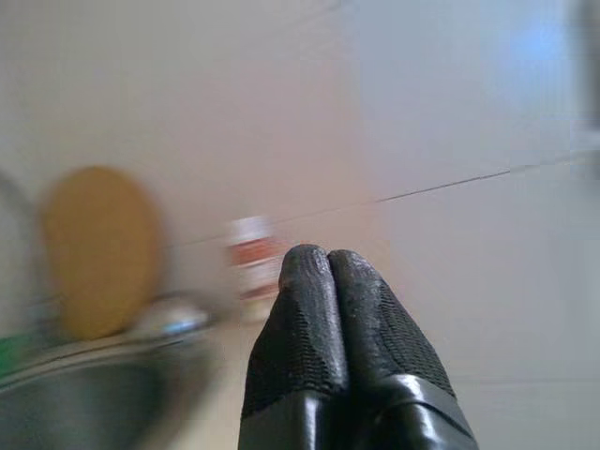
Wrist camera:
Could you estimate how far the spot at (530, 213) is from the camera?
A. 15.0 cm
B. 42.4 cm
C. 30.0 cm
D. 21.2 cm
B

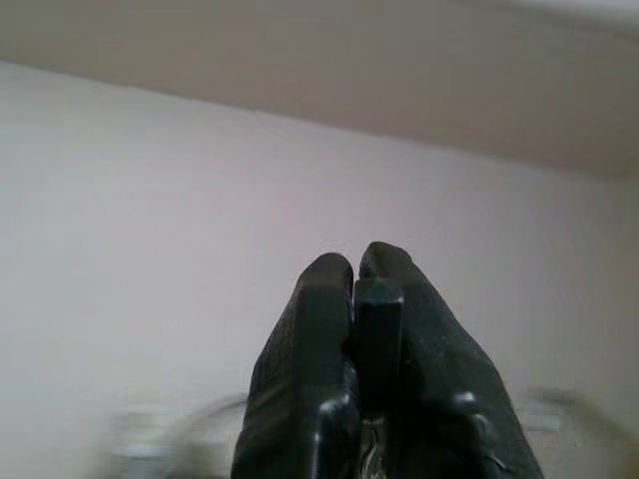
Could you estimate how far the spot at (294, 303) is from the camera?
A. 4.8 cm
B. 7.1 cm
B

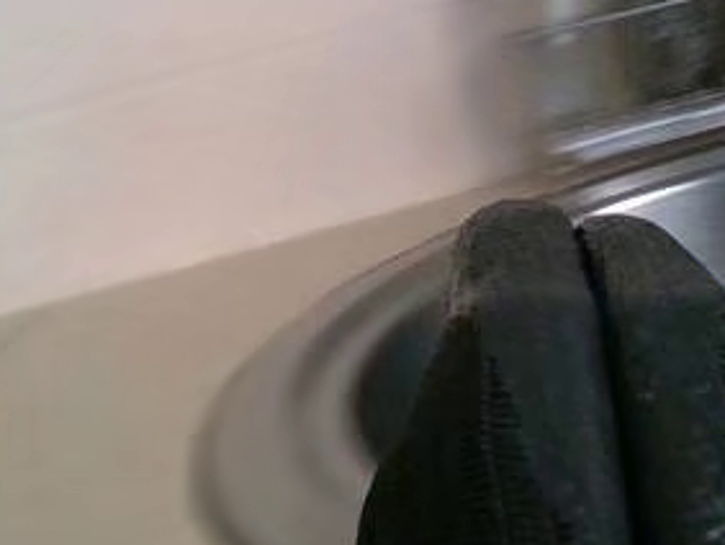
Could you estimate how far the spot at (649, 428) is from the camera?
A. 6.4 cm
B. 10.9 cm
A

